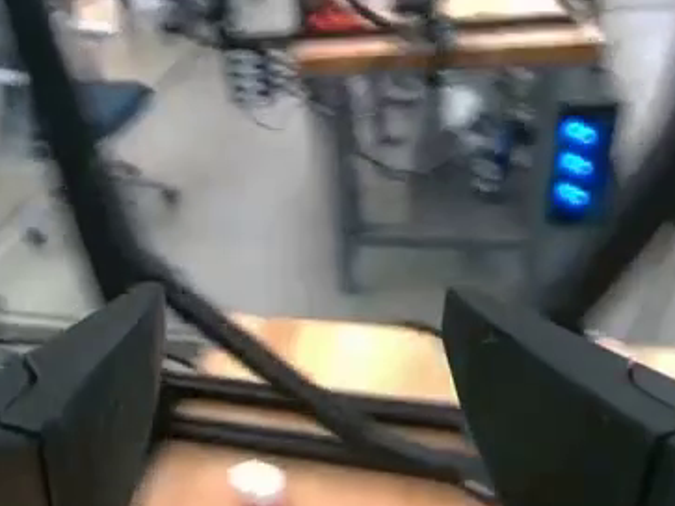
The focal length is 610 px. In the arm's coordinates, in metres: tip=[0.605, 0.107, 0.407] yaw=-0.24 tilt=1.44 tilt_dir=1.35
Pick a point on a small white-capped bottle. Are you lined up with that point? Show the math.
Small white-capped bottle: pixel (257, 488)
Going straight down, the gripper lands: below the image
Gap right in the image ~ -0.058 m
Gap up in the image ~ 0.207 m
Image right, in the arm's axes = (cos(yaw), sin(yaw)) = (cos(-0.24), sin(-0.24)) = (0.971, -0.238)
Image up, in the arm's axes = (-sin(yaw), cos(yaw)) = (0.238, 0.971)
Move = gap right * image right + gap up * image up = -0.058 * (0.971, -0.238) + 0.207 * (0.238, 0.971) = (-0.007, 0.215) m
Target = tip + move = (0.605, 0.107) + (-0.007, 0.215) = (0.598, 0.322) m
Distance to move = sqrt((-0.007)**2 + 0.215**2) = 0.215 m
Lined up (within 0.02 m)? 0.215 >= 0.02, so no
